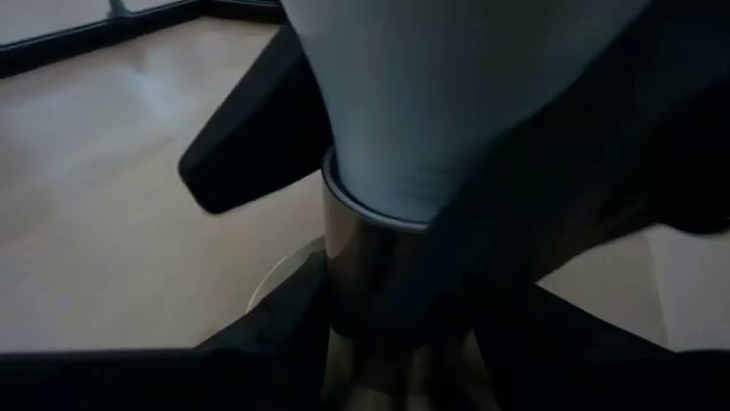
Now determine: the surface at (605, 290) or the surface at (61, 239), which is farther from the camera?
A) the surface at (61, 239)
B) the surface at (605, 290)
A
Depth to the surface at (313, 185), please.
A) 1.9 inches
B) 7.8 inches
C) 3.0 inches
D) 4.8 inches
B
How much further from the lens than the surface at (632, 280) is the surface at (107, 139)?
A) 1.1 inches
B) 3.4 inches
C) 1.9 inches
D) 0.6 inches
B
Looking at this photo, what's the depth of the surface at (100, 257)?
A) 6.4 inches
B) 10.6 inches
A
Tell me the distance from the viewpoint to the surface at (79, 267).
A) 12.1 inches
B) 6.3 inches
B
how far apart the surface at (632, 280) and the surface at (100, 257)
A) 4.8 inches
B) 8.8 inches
B
